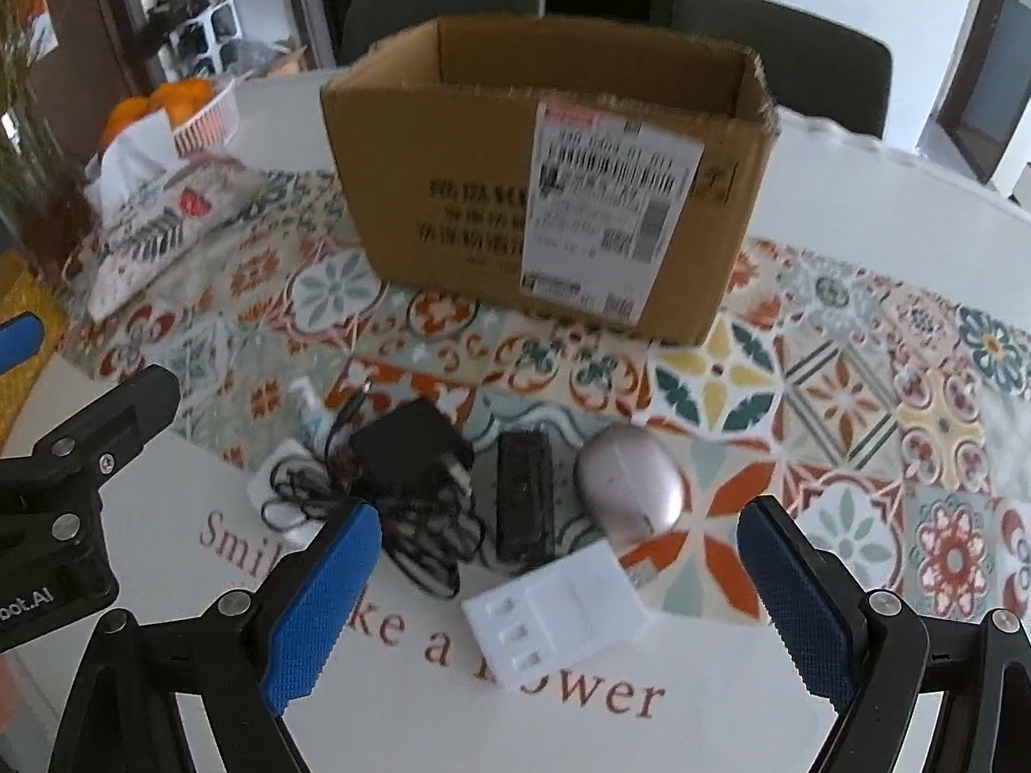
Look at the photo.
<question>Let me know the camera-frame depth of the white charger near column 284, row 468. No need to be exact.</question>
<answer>0.22 meters</answer>
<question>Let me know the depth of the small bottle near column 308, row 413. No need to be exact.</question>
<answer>0.25 meters</answer>
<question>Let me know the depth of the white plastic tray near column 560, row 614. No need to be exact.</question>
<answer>0.20 meters</answer>
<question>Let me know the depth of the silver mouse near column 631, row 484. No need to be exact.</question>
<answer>0.22 meters</answer>
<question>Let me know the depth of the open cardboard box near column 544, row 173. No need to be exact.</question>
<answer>0.22 meters</answer>
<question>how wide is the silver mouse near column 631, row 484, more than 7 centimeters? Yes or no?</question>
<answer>no</answer>
